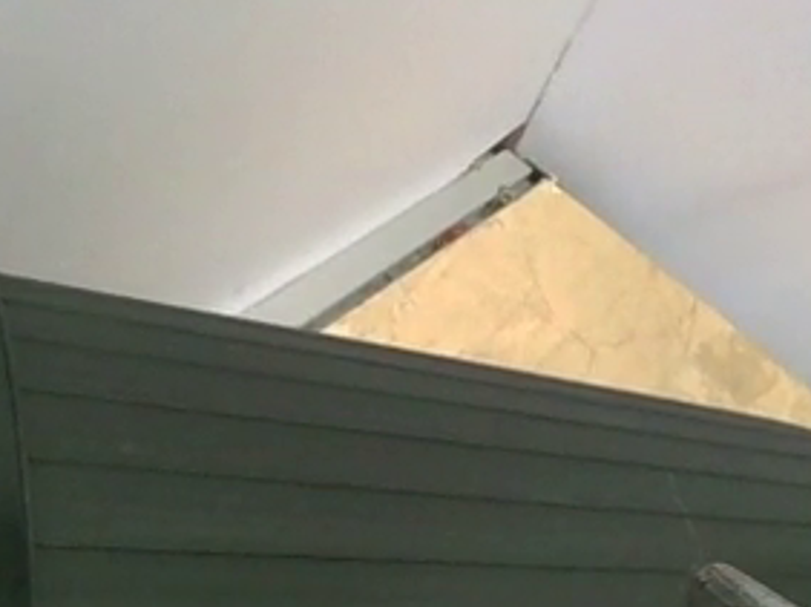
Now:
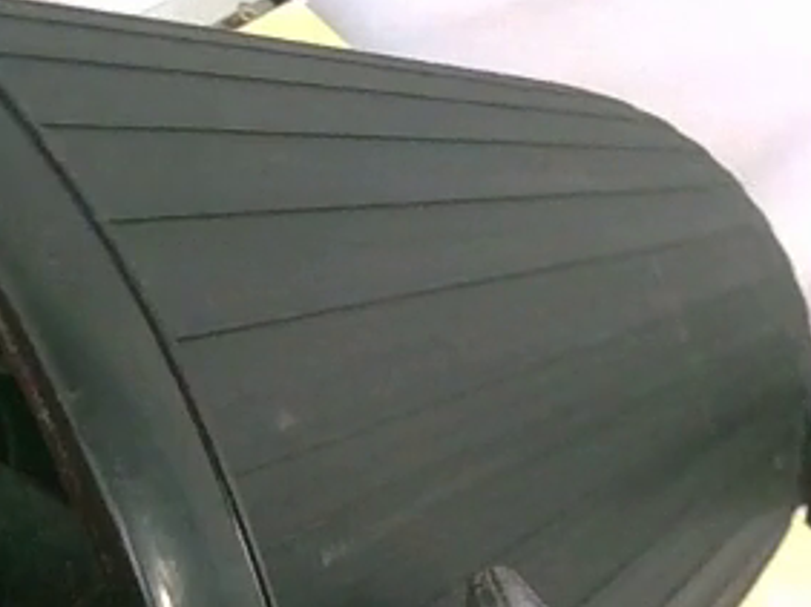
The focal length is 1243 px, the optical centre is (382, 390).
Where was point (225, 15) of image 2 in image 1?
[479, 206]
